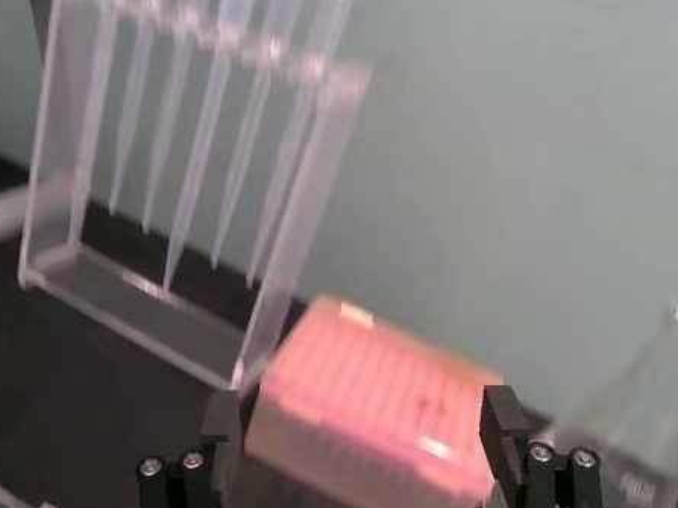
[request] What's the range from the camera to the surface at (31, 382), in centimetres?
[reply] ~30 centimetres
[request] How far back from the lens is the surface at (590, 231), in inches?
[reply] ~25 inches
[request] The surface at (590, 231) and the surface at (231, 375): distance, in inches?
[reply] ~18 inches
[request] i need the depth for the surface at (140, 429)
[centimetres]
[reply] ~30 centimetres
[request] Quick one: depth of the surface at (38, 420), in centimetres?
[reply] ~28 centimetres
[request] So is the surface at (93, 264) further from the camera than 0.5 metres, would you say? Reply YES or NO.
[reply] NO
